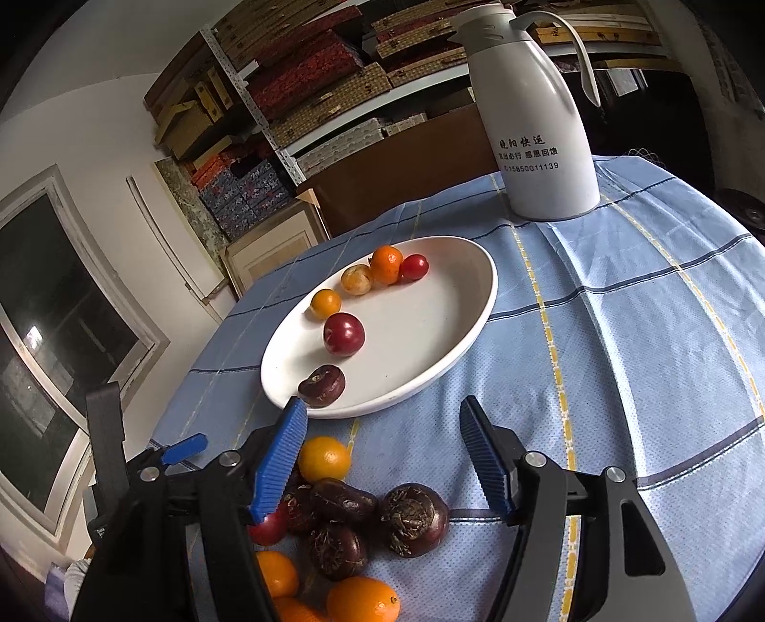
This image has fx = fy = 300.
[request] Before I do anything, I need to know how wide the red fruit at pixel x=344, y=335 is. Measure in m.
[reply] 0.039 m
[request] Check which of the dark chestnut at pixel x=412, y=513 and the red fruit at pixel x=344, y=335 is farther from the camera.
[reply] the red fruit
